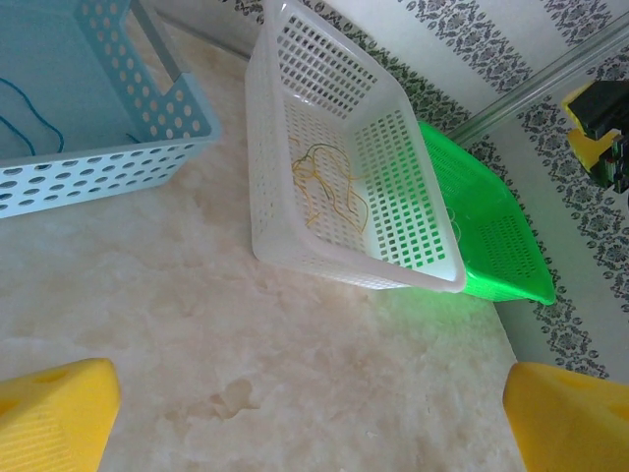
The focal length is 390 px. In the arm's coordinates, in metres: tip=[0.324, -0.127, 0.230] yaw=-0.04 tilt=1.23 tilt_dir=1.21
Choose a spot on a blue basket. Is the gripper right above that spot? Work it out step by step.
Blue basket: pixel (109, 167)
Going straight down, the gripper lands at: (65, 465)
Offset right in the image ≈ -0.048 m (as if seen from straight overhead; perspective puts the point's pixel right of the landing spot)
Offset up in the image ≈ 0.166 m
Image right, in the arm's axes = (cos(yaw), sin(yaw)) = (cos(-0.04), sin(-0.04)) = (0.999, -0.040)
Image up, in the arm's axes = (-sin(yaw), cos(yaw)) = (0.040, 0.999)
Move = offset right * image right + offset up * image up = -0.048 * (0.999, -0.040) + 0.166 * (0.040, 0.999) = (-0.041, 0.168) m
New position = tip + move = (0.324, -0.127) + (-0.041, 0.168) = (0.283, 0.041) m
Length of the move = sqrt((-0.041)^2 + 0.168^2) = 0.173 m
Lined up (within 0.02 m)? 0.173 >= 0.02, so no
